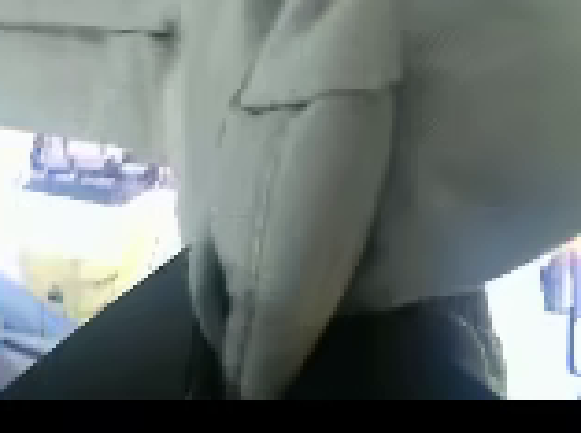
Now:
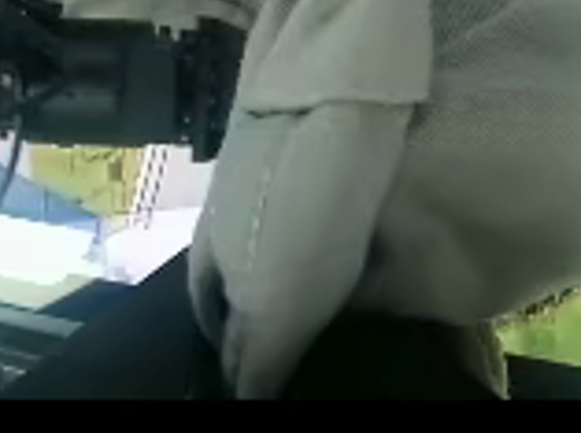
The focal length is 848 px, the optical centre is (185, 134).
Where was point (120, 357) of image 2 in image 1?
on the gripper
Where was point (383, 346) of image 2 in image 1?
on the gripper
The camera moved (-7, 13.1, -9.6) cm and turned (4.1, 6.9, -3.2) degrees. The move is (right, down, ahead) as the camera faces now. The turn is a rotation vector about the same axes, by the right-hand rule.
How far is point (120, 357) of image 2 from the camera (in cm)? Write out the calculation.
In image 1: it moves with the camera, so can't triangulate
Depth ≈ 11.1 cm
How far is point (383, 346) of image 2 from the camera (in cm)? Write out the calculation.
In image 1: it moves with the camera, so can't triangulate
Depth ≈ 11.5 cm
